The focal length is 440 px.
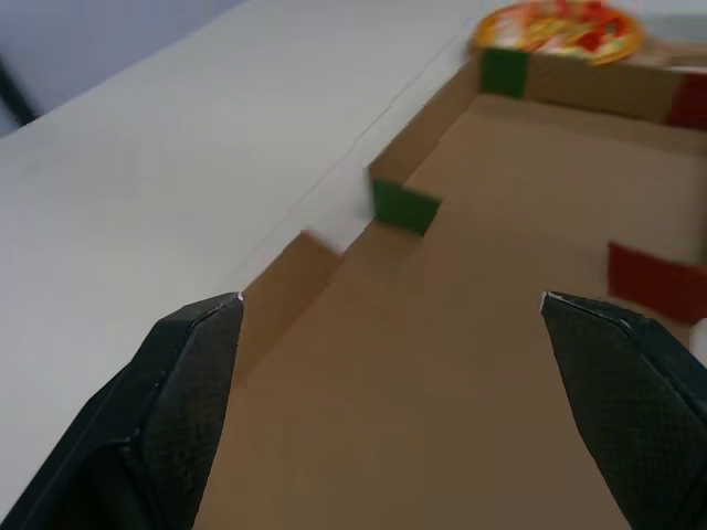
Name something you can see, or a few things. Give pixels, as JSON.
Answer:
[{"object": "lid", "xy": [464, 364]}]

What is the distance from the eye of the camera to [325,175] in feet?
1.22

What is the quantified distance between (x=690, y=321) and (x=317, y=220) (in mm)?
244

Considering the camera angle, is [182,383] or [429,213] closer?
[182,383]

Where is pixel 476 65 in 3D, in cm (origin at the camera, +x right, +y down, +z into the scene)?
(11.6, -19.2, 41.3)

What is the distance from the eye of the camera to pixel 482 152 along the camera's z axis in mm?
368

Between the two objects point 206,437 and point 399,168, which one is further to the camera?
point 399,168

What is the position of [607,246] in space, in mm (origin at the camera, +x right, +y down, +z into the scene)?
(162, -12, 277)

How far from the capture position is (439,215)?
0.32 m

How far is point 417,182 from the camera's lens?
34.8 centimetres

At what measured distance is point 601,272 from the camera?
0.870ft

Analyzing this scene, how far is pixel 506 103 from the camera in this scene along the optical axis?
0.42 m

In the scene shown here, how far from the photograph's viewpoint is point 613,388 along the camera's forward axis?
0.07 m

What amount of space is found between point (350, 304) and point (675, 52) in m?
0.46

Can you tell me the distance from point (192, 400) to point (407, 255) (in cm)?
23.8

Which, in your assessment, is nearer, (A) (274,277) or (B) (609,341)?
(B) (609,341)

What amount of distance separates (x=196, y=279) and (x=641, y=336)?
0.926 feet

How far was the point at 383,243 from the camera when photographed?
0.31 meters
